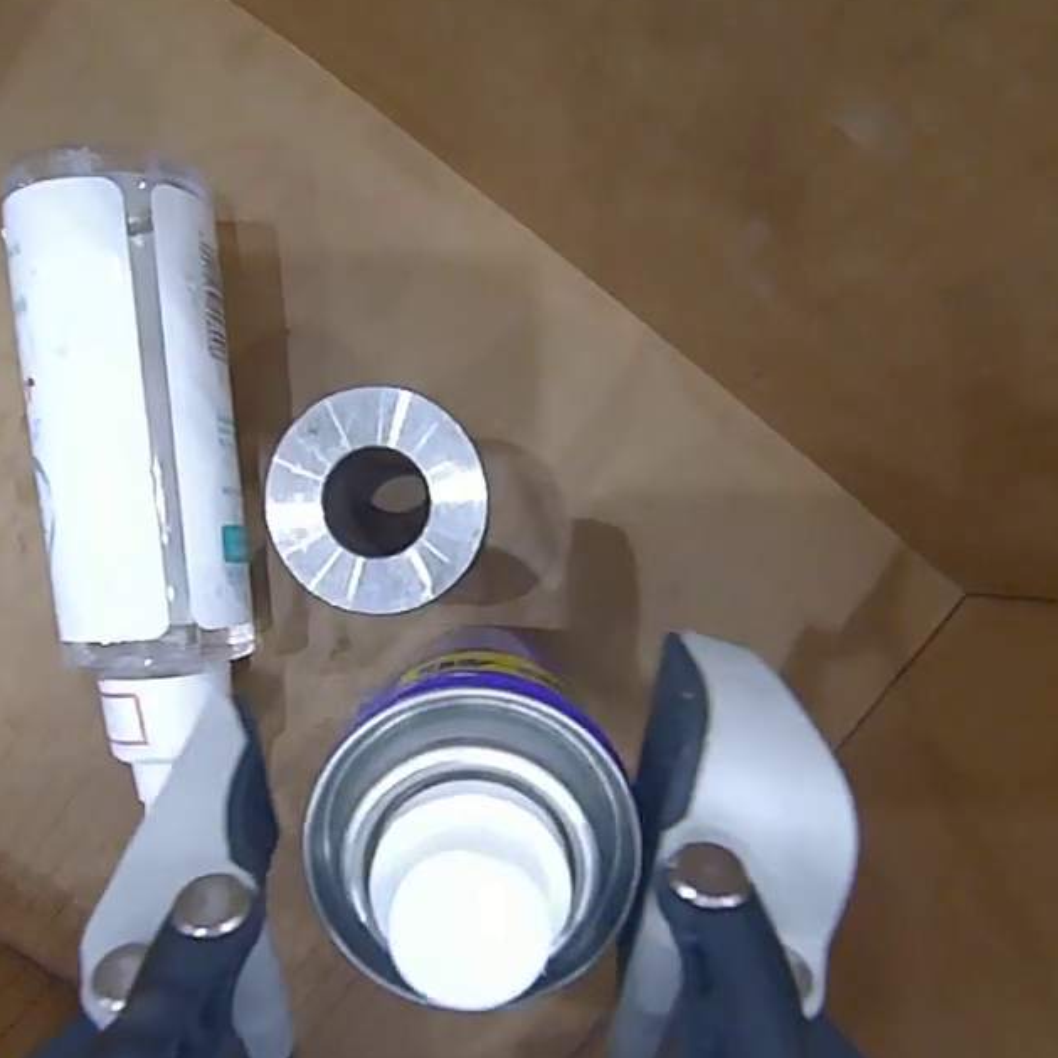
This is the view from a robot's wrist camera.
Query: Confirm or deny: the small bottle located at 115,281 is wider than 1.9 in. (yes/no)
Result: No
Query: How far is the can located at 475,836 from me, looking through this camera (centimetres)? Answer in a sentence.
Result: The camera sees the can located at 475,836 at a depth of 8.3 cm.
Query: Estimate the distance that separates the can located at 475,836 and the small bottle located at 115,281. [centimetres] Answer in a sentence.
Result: Between the can located at 475,836 and the small bottle located at 115,281, the distance is 12.6 cm.
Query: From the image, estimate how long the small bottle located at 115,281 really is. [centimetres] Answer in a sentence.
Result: Measured along its longest side, the small bottle located at 115,281 is about 9.7 cm.
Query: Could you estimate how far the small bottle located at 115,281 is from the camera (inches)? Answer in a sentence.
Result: In camera coordinates, the small bottle located at 115,281 has a depth of 5.8 in.
